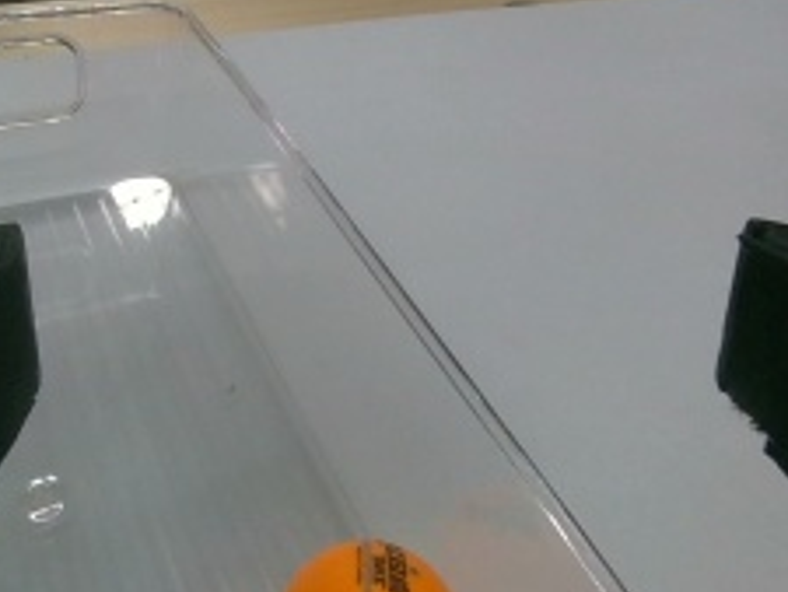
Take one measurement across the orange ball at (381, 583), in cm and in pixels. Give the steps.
Real span ≈ 3.3 cm
Opposite edges: (292, 583), (443, 583)
Span in pixels = 443 − 292 = 151 px
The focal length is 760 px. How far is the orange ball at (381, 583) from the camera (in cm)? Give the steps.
Depth = focal length × real span ÷ span in pixels = 760 × 3.3 ÷ 151 = 16.6 cm
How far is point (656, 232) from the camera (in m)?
0.333
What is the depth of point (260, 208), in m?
0.243
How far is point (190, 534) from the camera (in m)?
0.203
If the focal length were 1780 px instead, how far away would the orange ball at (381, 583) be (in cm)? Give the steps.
Depth = focal length × real span ÷ span in pixels = 1780 × 3.3 ÷ 151 = 38.9 cm
